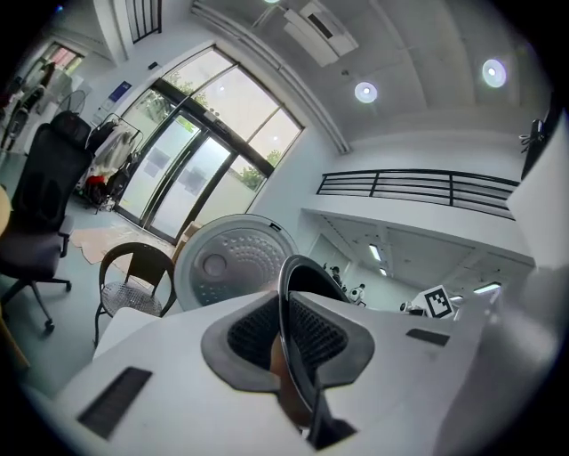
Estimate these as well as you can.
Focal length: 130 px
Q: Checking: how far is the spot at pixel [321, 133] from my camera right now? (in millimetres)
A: 4269mm
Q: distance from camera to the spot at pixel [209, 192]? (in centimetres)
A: 306.4cm
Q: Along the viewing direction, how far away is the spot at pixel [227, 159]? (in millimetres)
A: 3142mm
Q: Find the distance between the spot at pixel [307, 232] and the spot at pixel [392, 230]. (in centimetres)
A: 262.6cm
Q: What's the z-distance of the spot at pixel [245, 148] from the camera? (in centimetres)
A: 328.1cm
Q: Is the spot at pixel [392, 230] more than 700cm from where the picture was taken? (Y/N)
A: N
